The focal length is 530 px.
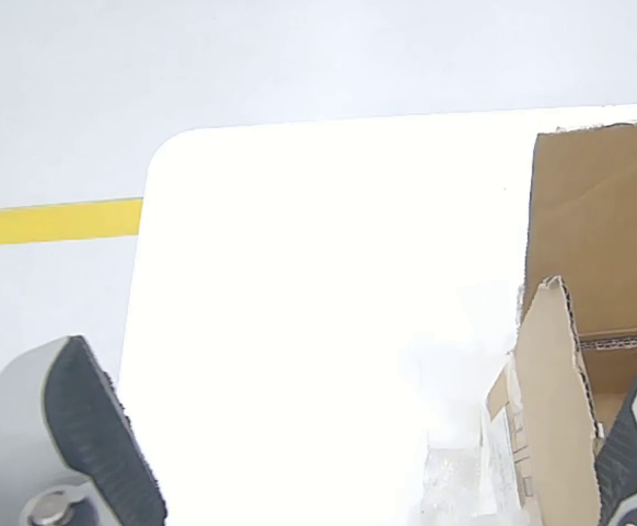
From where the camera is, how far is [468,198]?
51.4 centimetres

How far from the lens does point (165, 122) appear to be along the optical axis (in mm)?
1428

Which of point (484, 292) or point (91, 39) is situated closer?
point (484, 292)

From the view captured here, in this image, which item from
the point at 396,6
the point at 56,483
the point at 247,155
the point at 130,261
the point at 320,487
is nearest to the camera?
the point at 56,483

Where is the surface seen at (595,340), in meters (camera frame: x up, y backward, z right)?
(-0.042, -0.278, 0.157)

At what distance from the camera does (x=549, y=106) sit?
1263mm

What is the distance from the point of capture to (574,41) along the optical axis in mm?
1332

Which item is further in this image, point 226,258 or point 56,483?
point 226,258

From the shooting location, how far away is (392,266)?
497mm

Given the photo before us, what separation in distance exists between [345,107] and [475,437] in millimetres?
1074

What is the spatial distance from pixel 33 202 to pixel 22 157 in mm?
148

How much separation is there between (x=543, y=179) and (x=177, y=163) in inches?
16.90

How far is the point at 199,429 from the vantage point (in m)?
0.458

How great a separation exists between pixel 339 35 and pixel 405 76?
220mm

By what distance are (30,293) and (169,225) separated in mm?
917

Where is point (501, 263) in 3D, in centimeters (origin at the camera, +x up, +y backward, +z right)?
(0.0, -48.1, 17.1)

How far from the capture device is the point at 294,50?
4.768ft

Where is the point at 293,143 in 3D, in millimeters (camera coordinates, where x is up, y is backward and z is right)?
(122, -572, -24)

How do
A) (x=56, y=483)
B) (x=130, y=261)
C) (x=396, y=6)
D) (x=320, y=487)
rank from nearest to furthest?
1. (x=56, y=483)
2. (x=320, y=487)
3. (x=130, y=261)
4. (x=396, y=6)

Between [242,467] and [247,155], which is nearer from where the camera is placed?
[242,467]

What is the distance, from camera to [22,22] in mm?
1669

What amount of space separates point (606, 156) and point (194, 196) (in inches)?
16.47

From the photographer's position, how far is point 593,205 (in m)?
0.243
